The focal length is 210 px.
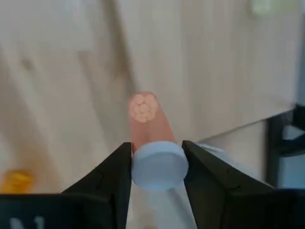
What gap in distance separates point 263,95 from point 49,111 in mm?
258

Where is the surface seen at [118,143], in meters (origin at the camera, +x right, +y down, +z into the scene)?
(-0.046, 0.039, 0.272)

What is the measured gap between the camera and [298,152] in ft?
1.089

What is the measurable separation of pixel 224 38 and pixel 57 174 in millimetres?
256

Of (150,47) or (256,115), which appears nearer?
(150,47)

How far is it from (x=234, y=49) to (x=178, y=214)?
0.275m

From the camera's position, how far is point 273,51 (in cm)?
24.2

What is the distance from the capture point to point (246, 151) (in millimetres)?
345

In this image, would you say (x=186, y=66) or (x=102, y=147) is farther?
(x=102, y=147)

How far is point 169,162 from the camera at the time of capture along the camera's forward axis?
88 mm

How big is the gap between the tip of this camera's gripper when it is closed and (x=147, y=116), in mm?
19

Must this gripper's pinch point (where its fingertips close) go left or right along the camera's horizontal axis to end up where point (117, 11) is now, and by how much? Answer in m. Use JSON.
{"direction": "left", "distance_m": 0.031}

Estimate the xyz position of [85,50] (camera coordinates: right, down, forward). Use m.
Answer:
(-0.073, -0.070, 0.216)

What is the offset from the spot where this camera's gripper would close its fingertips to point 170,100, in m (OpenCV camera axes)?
(0.018, -0.034, 0.112)

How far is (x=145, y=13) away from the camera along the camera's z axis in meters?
0.181

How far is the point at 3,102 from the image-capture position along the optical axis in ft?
0.678

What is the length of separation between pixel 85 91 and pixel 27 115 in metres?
0.072

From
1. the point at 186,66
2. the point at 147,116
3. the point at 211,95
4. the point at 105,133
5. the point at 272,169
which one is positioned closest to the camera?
the point at 147,116

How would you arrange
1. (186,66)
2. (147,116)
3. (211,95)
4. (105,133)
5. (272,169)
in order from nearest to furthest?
1. (147,116)
2. (186,66)
3. (211,95)
4. (105,133)
5. (272,169)

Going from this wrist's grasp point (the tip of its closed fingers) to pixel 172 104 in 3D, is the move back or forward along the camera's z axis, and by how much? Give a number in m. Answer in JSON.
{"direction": "forward", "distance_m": 0.115}

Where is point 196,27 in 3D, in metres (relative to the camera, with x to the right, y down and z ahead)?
(0.042, -0.084, 0.201)

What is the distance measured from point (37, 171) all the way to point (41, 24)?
175 mm

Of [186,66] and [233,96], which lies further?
[233,96]

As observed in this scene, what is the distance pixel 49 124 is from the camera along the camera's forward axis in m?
0.232

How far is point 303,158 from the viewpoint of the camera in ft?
1.226

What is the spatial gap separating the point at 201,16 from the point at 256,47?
77 mm

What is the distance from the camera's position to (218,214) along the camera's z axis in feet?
0.224
